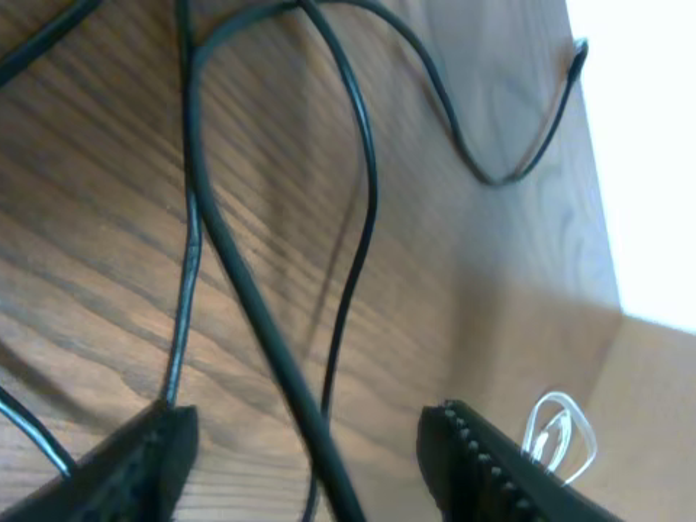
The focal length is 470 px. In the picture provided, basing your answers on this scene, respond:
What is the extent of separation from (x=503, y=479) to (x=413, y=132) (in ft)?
0.667

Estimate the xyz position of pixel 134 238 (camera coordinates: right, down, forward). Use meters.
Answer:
(-0.069, -0.007, 0.145)

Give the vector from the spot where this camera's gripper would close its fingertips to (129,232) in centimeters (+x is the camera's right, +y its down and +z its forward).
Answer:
(-6.0, -4.3, 4.9)

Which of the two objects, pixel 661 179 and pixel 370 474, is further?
pixel 661 179

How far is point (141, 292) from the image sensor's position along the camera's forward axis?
152 mm

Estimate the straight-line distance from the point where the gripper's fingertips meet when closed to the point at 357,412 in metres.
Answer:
0.188

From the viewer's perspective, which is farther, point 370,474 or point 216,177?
point 370,474

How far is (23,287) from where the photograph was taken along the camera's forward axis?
0.124 meters

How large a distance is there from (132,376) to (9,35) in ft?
0.354

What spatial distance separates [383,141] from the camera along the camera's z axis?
229 mm

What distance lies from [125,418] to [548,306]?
445 millimetres

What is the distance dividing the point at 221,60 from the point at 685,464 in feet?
2.804

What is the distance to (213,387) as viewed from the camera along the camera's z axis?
187 mm

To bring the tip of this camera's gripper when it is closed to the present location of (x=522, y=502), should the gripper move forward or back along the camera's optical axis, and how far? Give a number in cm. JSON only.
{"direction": "back", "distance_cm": 3.3}

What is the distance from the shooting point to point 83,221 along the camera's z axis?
0.132m

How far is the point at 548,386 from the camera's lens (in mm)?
592

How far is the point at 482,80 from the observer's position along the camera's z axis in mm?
284

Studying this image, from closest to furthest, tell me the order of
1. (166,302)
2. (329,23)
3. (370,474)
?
(166,302)
(329,23)
(370,474)

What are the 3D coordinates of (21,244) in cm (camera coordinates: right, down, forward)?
(-8.9, -0.5, 12.1)

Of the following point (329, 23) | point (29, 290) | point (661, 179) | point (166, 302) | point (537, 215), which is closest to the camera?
point (29, 290)

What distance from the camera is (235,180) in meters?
0.170

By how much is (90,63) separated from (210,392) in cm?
12.6

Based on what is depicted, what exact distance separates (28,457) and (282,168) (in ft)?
0.428

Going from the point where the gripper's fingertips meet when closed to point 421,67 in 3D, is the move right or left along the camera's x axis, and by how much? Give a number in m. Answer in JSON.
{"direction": "right", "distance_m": 0.045}

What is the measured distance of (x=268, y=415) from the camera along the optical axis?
0.217 metres

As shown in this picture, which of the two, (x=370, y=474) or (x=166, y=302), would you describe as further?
(x=370, y=474)

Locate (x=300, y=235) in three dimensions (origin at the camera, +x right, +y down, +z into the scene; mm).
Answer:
(-21, -11, 203)
